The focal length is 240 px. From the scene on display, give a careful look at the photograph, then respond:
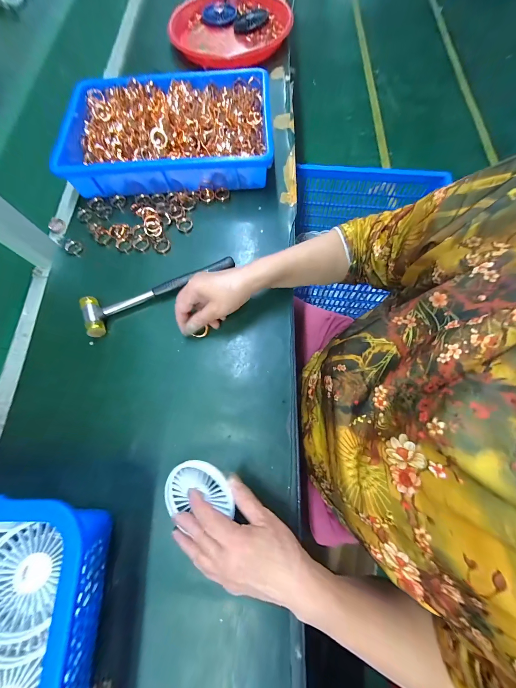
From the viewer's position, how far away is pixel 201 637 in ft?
0.866

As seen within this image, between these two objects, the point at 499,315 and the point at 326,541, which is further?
the point at 326,541

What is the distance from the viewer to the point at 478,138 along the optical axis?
1.472 meters

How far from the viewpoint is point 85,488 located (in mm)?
309

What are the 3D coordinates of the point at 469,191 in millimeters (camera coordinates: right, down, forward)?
(173, -125, 197)

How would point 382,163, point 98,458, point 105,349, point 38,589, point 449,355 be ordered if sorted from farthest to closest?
point 382,163
point 105,349
point 98,458
point 38,589
point 449,355

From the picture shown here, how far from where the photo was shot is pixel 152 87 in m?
0.440

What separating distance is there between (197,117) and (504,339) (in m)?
0.561

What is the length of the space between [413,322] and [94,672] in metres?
0.488

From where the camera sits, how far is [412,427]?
0.182 meters

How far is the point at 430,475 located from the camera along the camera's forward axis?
17.4 centimetres

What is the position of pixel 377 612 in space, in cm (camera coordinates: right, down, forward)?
(11.5, 25.8, 23.2)

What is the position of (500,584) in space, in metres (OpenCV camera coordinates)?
(0.141, 0.140, 0.140)

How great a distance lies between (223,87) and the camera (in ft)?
1.450

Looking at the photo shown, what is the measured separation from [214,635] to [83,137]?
0.766m

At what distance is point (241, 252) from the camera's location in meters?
0.406

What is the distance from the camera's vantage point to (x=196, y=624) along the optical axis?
268 millimetres

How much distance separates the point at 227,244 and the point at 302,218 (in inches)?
33.01

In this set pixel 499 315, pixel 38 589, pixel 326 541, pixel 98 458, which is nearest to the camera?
pixel 499 315

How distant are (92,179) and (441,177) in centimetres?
110.6

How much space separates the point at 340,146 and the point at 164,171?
1497 millimetres

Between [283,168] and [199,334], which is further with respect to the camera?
[283,168]

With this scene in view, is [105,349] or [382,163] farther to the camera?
[382,163]
